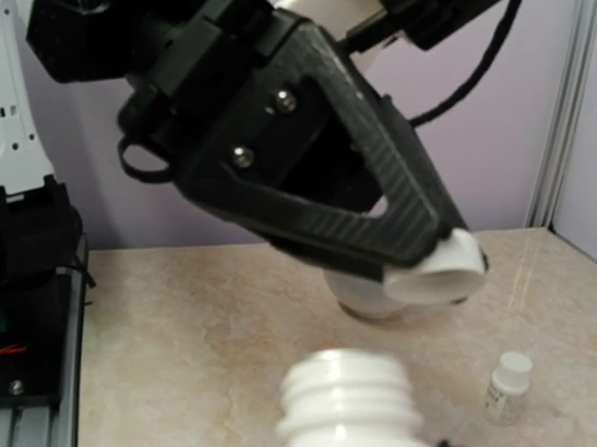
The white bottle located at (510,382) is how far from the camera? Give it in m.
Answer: Roughly 0.443 m from the viewpoint.
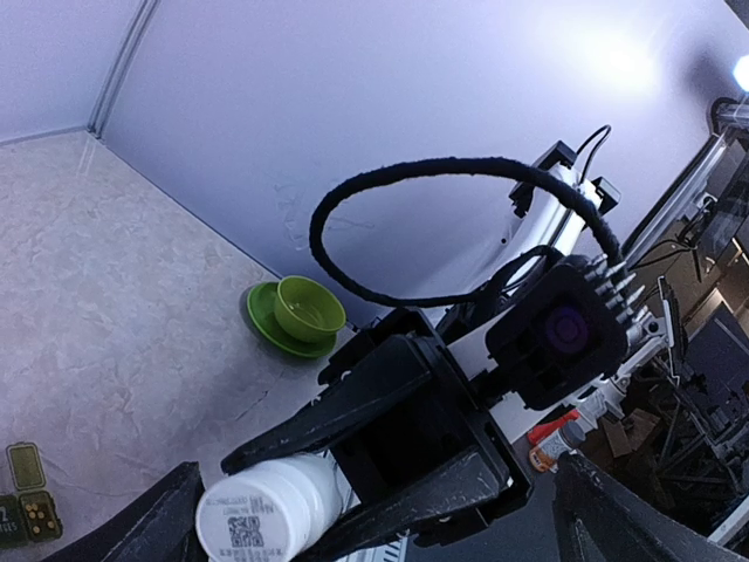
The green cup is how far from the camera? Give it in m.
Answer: Roughly 0.636 m from the viewpoint.
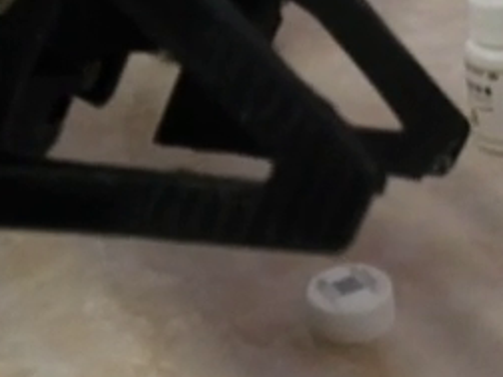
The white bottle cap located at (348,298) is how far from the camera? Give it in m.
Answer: Roughly 0.293 m from the viewpoint.
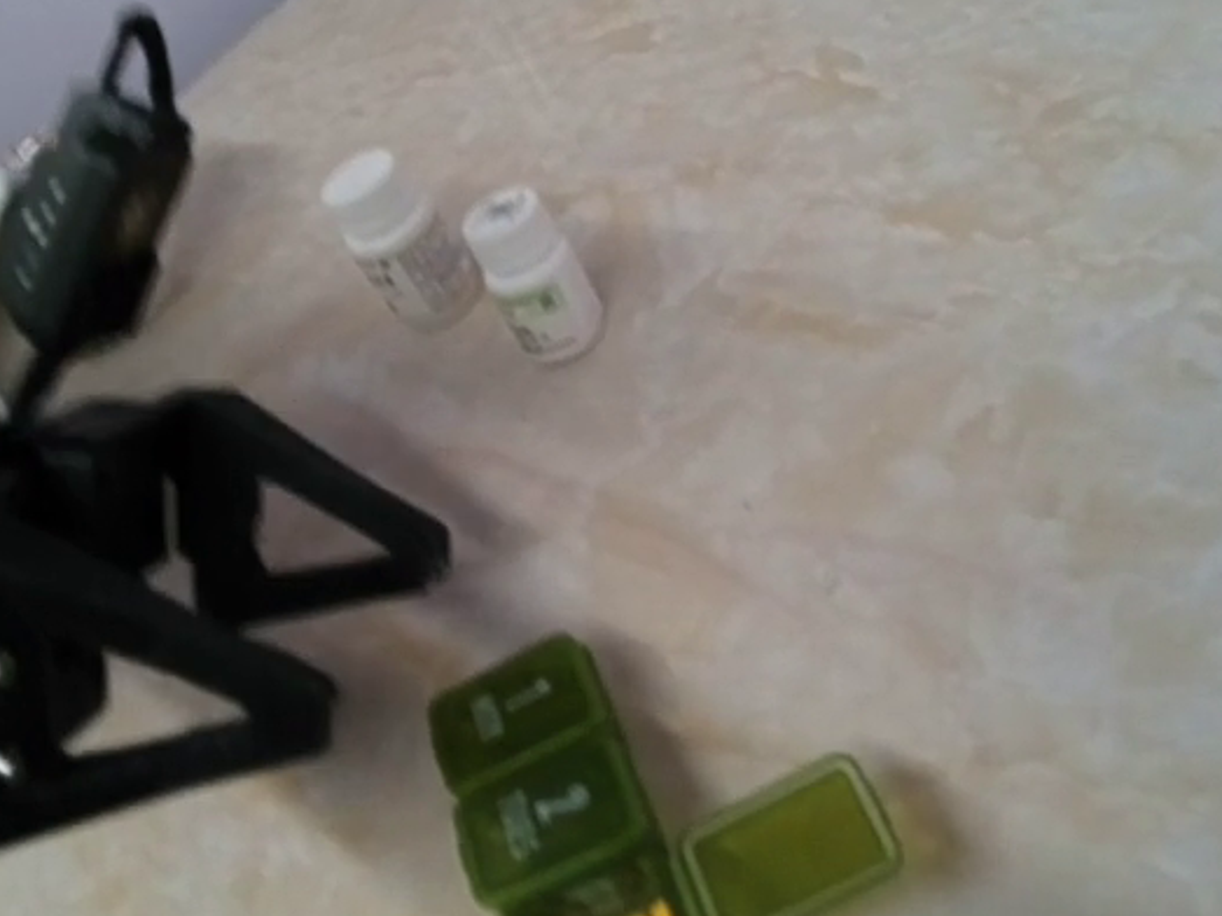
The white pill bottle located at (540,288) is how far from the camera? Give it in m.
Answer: Roughly 0.359 m from the viewpoint.
